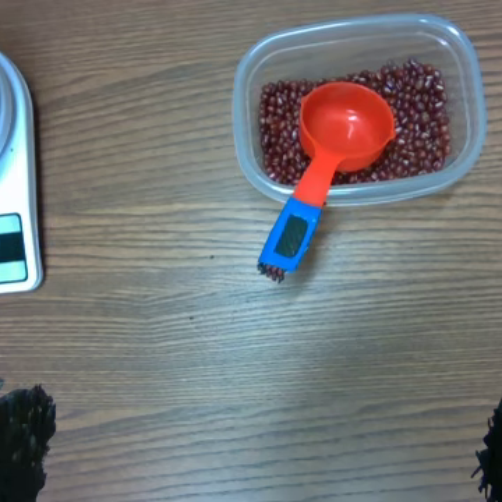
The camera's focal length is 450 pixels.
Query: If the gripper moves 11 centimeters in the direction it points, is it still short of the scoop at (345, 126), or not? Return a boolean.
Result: true
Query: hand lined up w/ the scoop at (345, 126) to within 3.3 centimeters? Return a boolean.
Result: false
